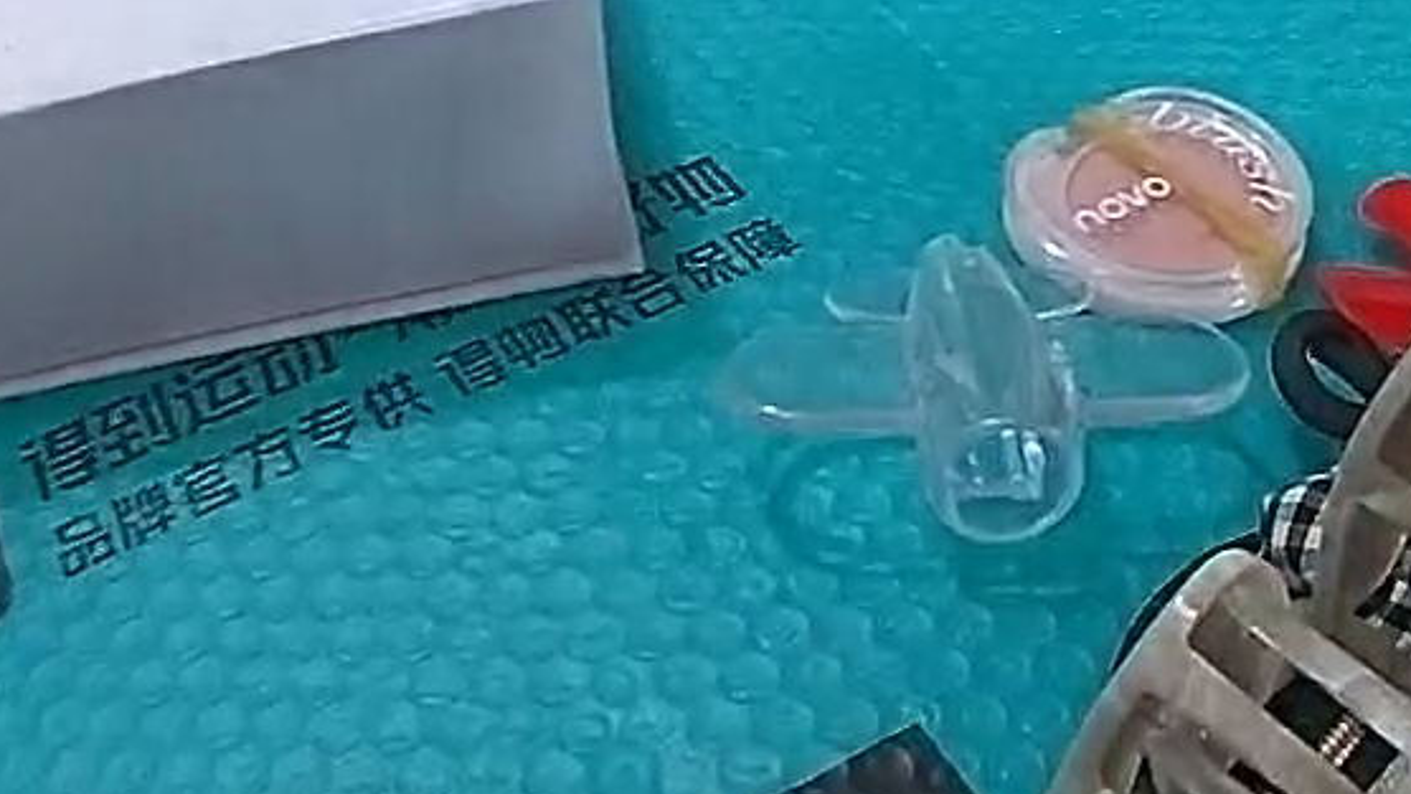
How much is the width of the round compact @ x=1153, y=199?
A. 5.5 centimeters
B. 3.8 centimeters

A.

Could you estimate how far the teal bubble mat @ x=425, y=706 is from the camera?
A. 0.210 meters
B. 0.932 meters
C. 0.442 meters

A.

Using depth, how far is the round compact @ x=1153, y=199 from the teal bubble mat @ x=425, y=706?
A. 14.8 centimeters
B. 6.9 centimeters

A.

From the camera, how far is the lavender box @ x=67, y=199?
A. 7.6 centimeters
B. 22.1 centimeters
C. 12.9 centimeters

B.

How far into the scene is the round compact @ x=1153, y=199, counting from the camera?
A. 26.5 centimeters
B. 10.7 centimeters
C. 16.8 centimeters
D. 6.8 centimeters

A.

